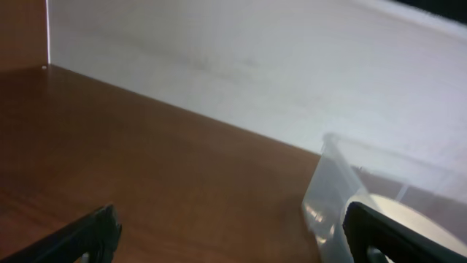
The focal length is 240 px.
how far the container near [349, 168] from gripper fingers
Use inches. 10.2 inches
